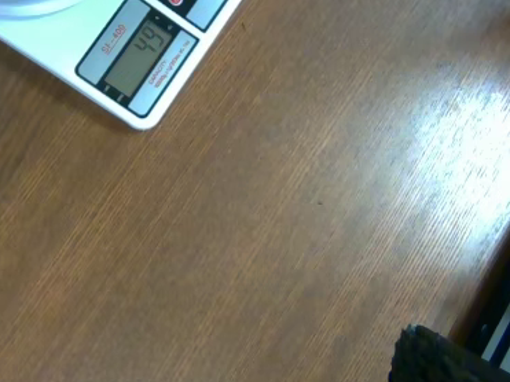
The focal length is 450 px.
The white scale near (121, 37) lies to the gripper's left.
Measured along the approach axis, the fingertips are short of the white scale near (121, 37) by 23.9 cm.
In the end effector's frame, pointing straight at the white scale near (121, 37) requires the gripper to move up.
